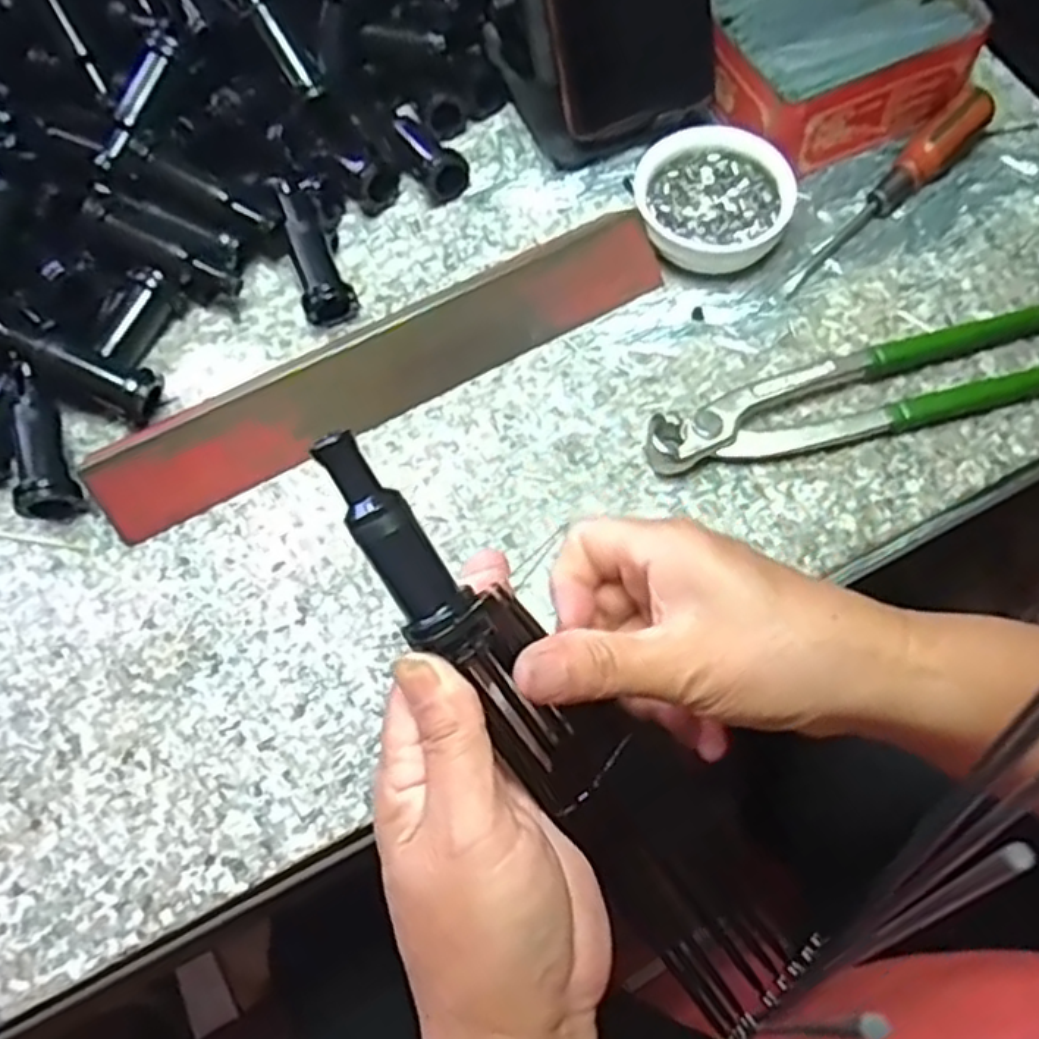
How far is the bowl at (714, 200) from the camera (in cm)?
42.2
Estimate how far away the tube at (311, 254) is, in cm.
40.8
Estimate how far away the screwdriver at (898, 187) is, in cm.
42.9
